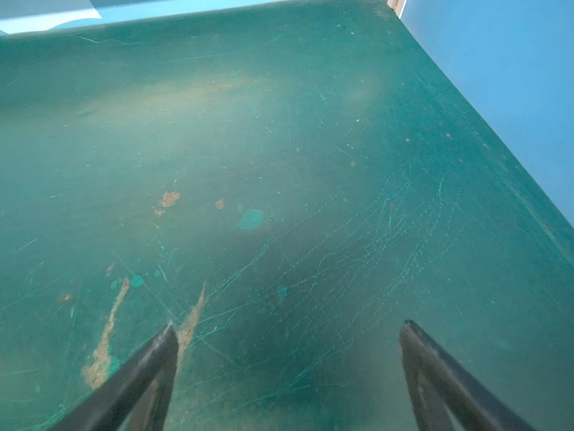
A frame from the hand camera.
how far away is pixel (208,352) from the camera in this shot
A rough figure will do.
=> 0.15 m.
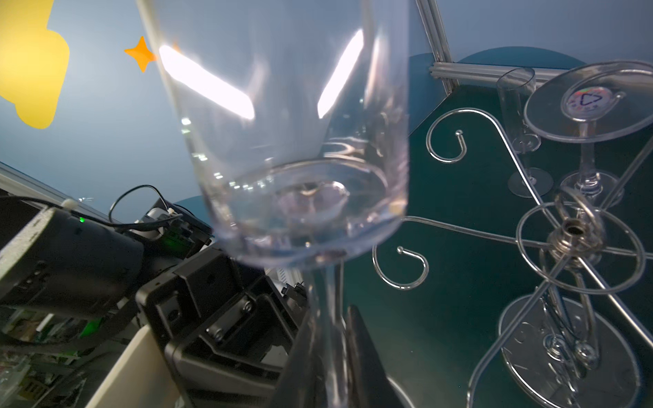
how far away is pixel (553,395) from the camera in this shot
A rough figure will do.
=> 0.33 m.
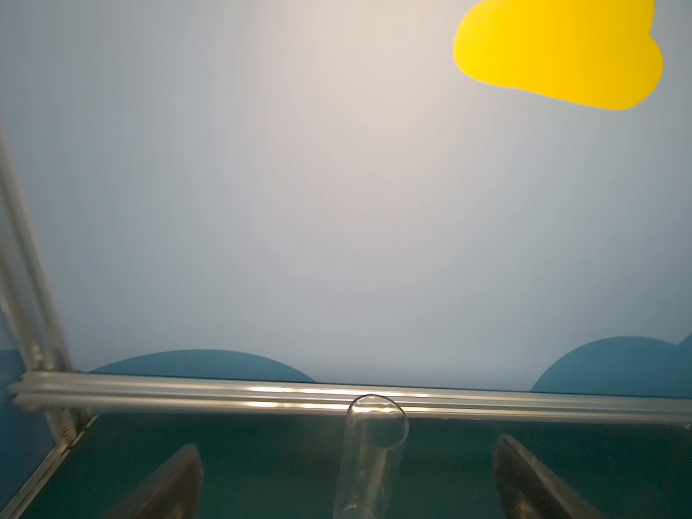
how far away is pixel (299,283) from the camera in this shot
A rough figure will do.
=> 0.39 m.
